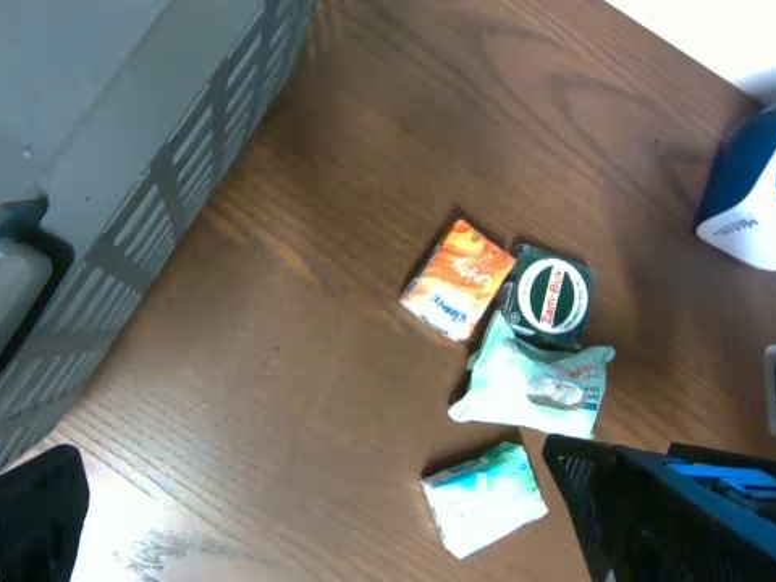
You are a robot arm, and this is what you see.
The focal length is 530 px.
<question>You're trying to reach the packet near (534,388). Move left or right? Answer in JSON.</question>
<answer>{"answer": "right"}</answer>
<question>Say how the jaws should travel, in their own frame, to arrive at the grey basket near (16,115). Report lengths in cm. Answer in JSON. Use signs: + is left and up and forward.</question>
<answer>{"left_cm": 21, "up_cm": 3, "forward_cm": 29}</answer>
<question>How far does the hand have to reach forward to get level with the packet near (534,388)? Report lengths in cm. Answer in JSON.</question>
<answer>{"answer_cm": 23}</answer>
